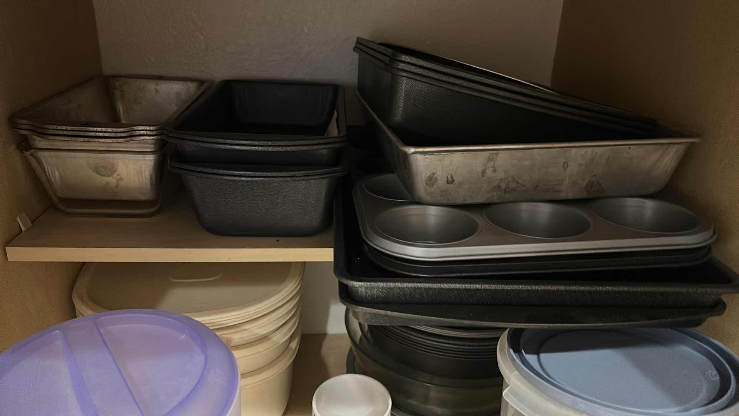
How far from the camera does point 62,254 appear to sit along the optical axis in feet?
2.24

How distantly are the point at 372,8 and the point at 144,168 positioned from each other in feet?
1.70

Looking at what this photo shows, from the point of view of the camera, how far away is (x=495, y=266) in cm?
62

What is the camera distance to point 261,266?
2.92 feet

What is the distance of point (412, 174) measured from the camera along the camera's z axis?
661 millimetres

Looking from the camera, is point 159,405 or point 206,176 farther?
point 206,176

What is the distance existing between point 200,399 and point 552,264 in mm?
426

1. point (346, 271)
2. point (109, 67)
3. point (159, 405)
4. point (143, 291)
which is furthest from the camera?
point (109, 67)

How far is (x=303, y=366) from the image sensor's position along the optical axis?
1.07 metres

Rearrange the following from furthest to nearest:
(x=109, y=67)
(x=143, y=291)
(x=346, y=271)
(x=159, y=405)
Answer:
1. (x=109, y=67)
2. (x=143, y=291)
3. (x=346, y=271)
4. (x=159, y=405)

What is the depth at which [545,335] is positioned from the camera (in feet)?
2.13

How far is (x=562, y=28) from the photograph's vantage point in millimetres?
1018

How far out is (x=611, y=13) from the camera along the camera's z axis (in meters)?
0.89

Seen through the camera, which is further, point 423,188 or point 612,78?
point 612,78

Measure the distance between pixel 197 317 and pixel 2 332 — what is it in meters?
0.24

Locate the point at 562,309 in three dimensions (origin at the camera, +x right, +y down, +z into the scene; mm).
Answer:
(233, 123, 619)

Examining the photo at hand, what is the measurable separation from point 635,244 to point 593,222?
64 mm

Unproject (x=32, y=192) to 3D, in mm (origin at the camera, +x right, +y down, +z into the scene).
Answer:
(-486, -22, 739)

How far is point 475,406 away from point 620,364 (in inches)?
9.4

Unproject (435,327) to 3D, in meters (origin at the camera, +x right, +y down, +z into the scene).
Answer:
(0.09, 0.17, 0.74)

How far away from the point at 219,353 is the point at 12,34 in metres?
0.53

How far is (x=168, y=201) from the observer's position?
33.4 inches

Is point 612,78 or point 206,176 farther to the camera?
point 612,78
